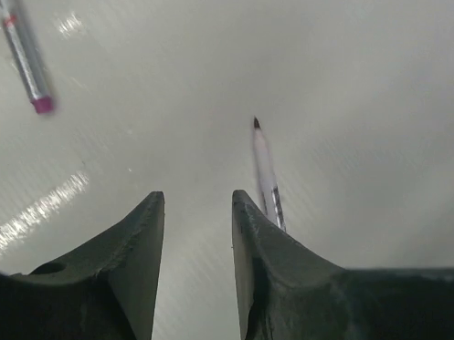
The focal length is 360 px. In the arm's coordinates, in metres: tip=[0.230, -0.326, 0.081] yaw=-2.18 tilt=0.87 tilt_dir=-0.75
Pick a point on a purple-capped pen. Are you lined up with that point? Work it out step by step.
Purple-capped pen: at (28, 66)
Where the gripper would land if lowered vertically: (184, 181)
Error right in the picture ≈ -0.085 m
Error up in the picture ≈ 0.065 m
Picture right, in the arm's axes = (cos(yaw), sin(yaw)) = (cos(-2.18), sin(-2.18)) = (-0.572, -0.820)
Picture up, in the arm's axes = (-sin(yaw), cos(yaw)) = (0.820, -0.572)
Move = error right × picture right + error up × picture up = -0.085 × (-0.572, -0.820) + 0.065 × (0.820, -0.572) = (0.102, 0.033) m
Goal = tip + move = (0.230, -0.326) + (0.102, 0.033) = (0.332, -0.293) m
Distance to move = √(0.102² + 0.033²) = 0.107 m
Lined up (within 0.02 m)? 0.107 ≥ 0.02, so no
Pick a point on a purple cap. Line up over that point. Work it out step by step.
Purple cap: at (43, 105)
Where the gripper would land if lowered vertically: (184, 181)
Error right in the picture ≈ -0.078 m
Error up in the picture ≈ 0.043 m
Picture right, in the arm's axes = (cos(yaw), sin(yaw)) = (cos(-2.18), sin(-2.18)) = (-0.572, -0.820)
Picture up, in the arm's axes = (-sin(yaw), cos(yaw)) = (0.820, -0.572)
Move = error right × picture right + error up × picture up = -0.078 × (-0.572, -0.820) + 0.043 × (0.820, -0.572) = (0.080, 0.039) m
Goal = tip + move = (0.230, -0.326) + (0.080, 0.039) = (0.310, -0.287) m
Distance to move = √(0.080² + 0.039²) = 0.089 m
Lined up before moving (within 0.02 m)? 0.089 ≥ 0.02, so no
